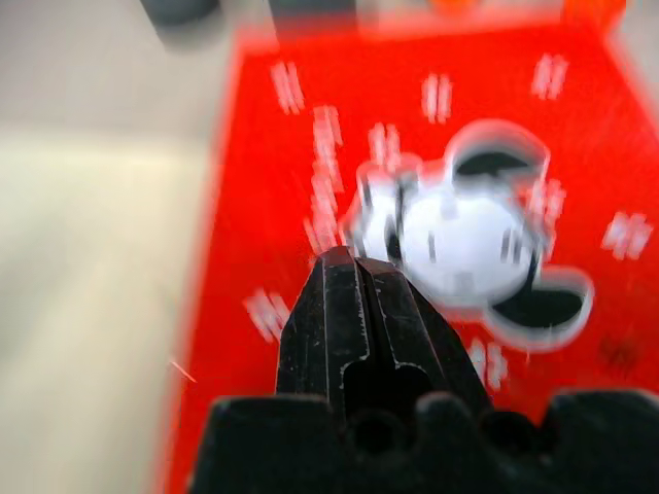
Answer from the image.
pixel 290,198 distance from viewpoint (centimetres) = 14.2
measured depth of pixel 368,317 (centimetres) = 7.1
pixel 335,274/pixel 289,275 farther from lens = pixel 289,275
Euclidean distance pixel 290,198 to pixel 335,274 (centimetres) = 6.7
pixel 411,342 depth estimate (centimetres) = 6.6
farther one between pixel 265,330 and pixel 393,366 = pixel 265,330
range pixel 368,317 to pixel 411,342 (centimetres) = 0.9
